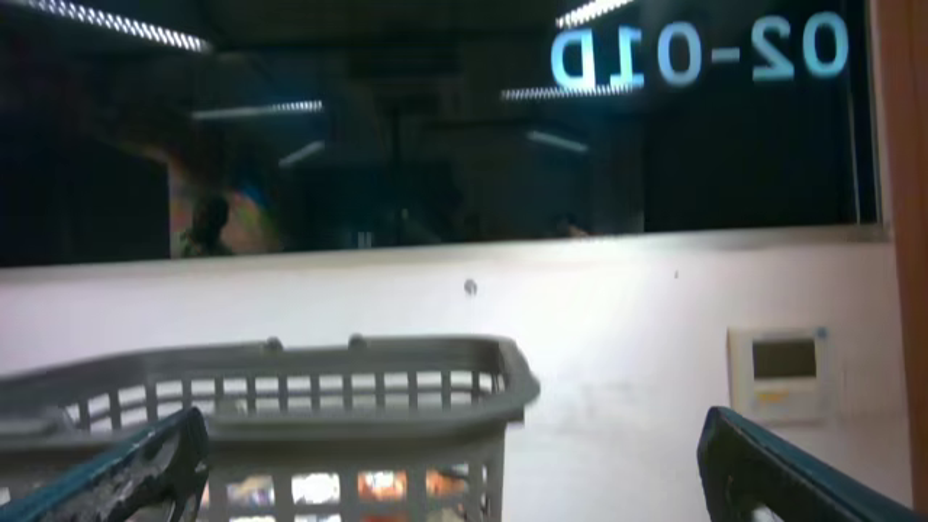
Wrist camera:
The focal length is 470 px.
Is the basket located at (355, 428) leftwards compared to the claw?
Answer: yep
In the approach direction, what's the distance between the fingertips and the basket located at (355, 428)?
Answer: approx. 110 mm
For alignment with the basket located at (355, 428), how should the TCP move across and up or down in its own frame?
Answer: 54 mm left, 107 mm down
